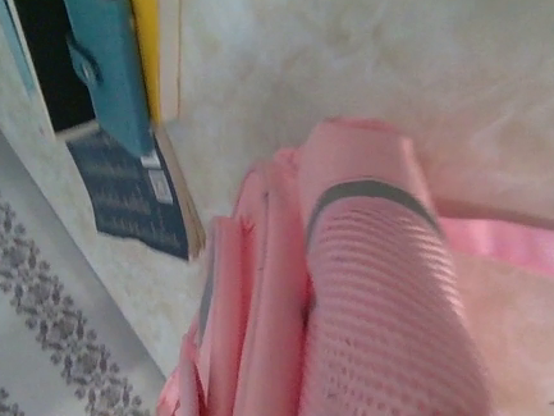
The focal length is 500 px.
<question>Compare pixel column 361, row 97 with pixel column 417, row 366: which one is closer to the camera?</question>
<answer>Of pixel column 361, row 97 and pixel column 417, row 366, the shallower in depth is pixel column 417, row 366.</answer>
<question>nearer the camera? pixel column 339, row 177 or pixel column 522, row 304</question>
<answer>Out of pixel column 339, row 177 and pixel column 522, row 304, closest to the camera is pixel column 339, row 177.</answer>
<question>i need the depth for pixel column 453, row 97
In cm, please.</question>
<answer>By my estimate, pixel column 453, row 97 is 20.8 cm from the camera.</answer>
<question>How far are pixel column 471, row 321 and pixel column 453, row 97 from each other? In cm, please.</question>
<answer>Pixel column 453, row 97 lies at a distance from pixel column 471, row 321 of about 12.0 cm.</answer>
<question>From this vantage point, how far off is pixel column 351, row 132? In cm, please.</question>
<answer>The image puts pixel column 351, row 132 at a depth of 17.7 cm.</answer>
